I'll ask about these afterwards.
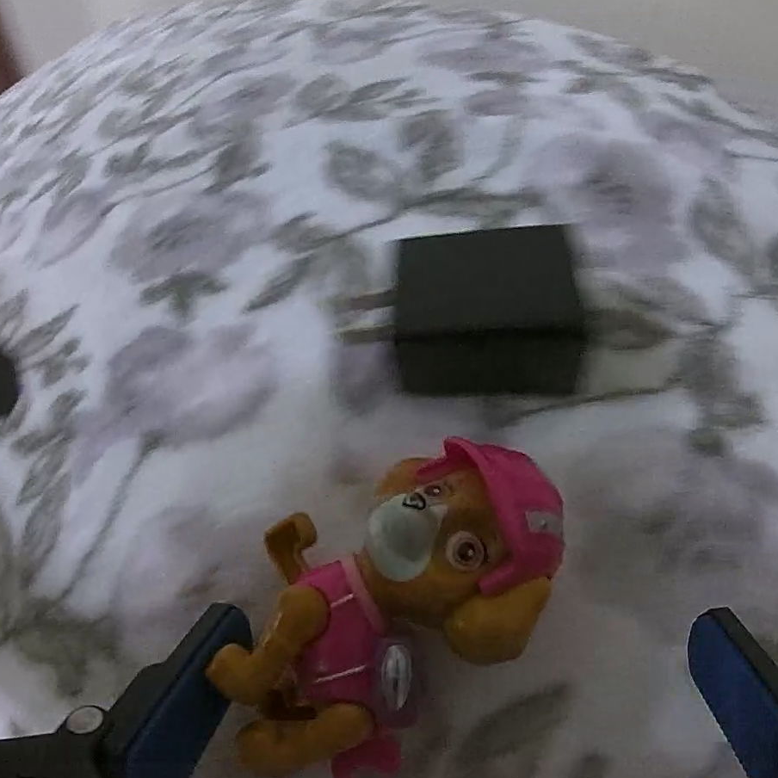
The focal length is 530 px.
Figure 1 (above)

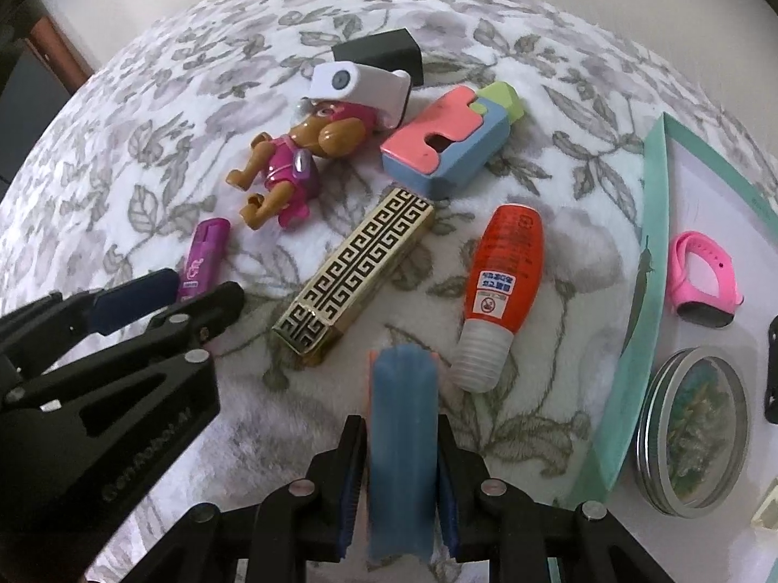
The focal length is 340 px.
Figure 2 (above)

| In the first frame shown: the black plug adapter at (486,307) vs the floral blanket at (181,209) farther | the floral blanket |
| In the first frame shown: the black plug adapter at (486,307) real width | 4.8 centimeters |
